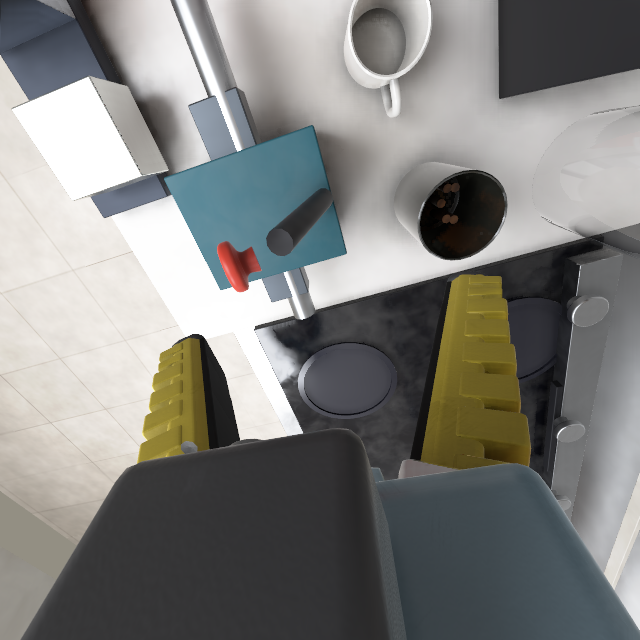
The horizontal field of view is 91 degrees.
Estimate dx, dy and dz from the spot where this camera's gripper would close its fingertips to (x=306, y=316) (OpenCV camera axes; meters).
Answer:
(-0.024, -0.011, 0.342)

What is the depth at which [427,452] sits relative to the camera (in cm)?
6.5

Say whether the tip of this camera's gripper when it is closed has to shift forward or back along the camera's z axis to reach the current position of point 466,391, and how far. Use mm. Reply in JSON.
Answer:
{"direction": "back", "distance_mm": 69}

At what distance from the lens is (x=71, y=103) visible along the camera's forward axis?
0.334 metres

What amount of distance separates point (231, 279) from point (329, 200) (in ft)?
0.580

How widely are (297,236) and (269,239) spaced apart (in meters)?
0.022

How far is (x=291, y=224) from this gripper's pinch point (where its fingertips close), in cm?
12.9

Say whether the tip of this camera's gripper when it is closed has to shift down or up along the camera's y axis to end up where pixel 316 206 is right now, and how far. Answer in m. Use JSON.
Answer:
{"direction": "up", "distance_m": 0.112}

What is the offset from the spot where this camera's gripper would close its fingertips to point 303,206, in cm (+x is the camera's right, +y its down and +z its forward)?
(-1.7, -10.7, 13.7)

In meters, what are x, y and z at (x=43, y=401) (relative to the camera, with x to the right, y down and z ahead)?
(-1.714, 0.505, 1.926)

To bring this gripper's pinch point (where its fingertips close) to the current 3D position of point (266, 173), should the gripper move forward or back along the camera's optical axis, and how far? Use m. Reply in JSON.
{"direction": "forward", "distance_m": 0.190}

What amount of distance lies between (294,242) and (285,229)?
1.2cm

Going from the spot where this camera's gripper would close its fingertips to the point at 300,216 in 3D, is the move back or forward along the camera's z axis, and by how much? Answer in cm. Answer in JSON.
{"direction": "forward", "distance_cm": 11.6}

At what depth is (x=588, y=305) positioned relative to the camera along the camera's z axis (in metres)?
0.491

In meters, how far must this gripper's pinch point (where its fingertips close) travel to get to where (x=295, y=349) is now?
0.482

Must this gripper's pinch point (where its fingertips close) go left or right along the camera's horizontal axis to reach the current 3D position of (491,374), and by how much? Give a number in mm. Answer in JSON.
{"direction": "right", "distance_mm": 39}

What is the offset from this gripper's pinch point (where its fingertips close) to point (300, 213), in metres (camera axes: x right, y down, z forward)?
(-0.019, -0.095, 0.120)

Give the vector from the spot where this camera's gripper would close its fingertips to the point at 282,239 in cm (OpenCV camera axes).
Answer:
(-3.1, -6.6, 9.1)

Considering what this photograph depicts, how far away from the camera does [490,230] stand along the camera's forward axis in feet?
1.274

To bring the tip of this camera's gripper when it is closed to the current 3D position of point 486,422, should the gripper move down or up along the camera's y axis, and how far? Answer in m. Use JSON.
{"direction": "down", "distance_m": 0.017}
